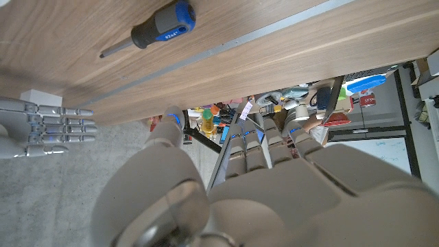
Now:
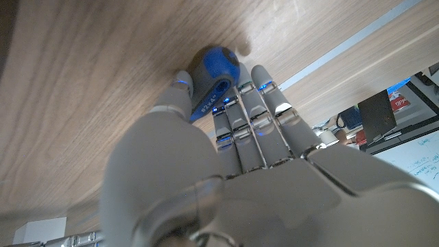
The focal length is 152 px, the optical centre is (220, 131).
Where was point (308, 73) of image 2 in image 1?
[258, 36]
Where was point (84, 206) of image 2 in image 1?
[77, 93]
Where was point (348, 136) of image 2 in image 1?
[317, 116]
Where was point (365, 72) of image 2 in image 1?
[310, 53]
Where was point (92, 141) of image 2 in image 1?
[88, 34]
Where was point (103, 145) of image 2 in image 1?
[96, 40]
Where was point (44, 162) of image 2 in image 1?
[51, 39]
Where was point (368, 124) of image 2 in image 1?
[328, 107]
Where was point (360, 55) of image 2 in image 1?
[300, 36]
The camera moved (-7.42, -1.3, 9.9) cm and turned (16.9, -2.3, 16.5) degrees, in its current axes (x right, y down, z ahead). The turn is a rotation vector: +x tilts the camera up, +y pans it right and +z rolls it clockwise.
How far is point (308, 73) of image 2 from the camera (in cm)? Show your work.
Same point in image 1: (258, 36)
Lens distortion: small, but non-square pixels can throw off triangulation
Depth ≈ 20.4 cm
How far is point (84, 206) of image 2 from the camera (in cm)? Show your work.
Same point in image 1: (77, 93)
Lens distortion: small, but non-square pixels can throw off triangulation
Depth ≈ 36.3 cm
